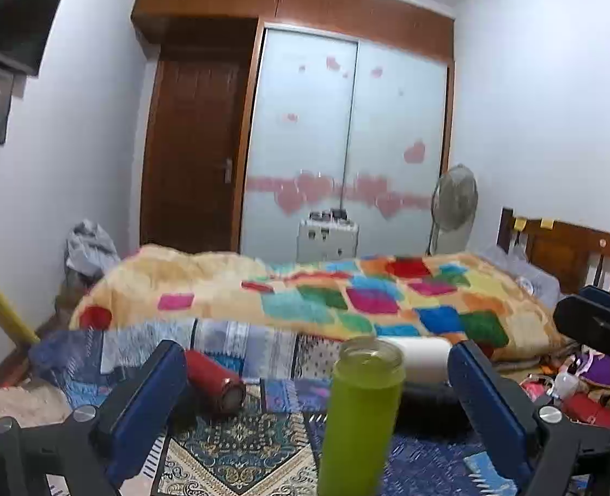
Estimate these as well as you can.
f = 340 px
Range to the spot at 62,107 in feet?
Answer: Roughly 4.4 ft from the viewpoint.
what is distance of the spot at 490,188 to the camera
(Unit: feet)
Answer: 6.2 ft, roughly.
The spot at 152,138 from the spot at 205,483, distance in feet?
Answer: It comes to 9.7 ft.
